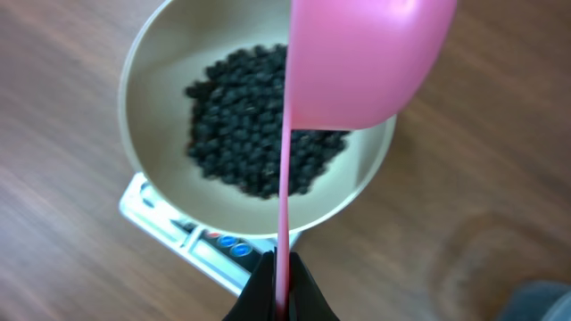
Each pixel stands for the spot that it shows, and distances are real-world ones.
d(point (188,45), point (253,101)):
6.1 centimeters
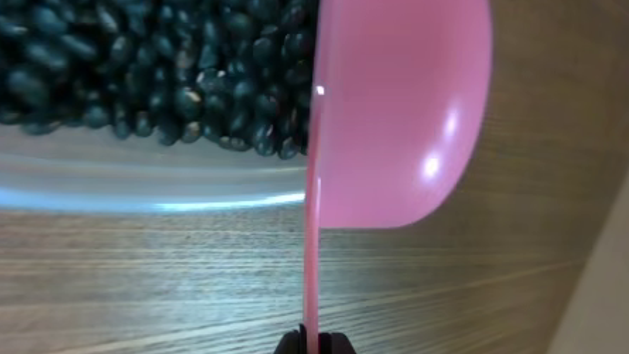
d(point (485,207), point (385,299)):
10.3 centimeters
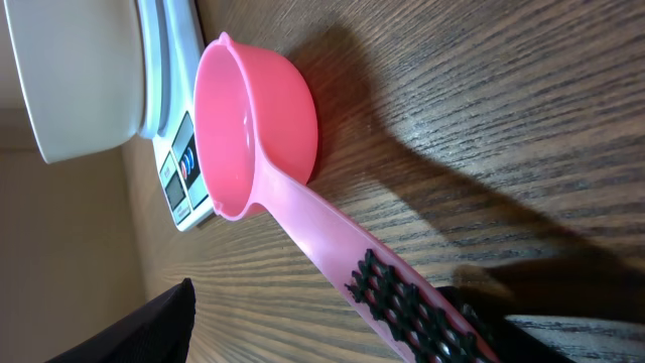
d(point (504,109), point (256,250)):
16.7 centimeters
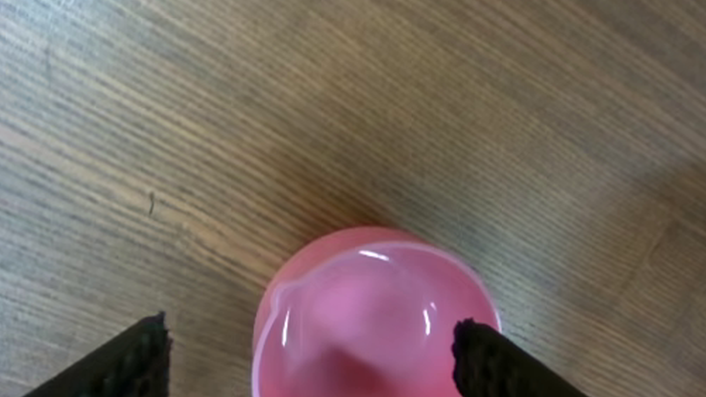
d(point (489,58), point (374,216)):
6.6 centimeters
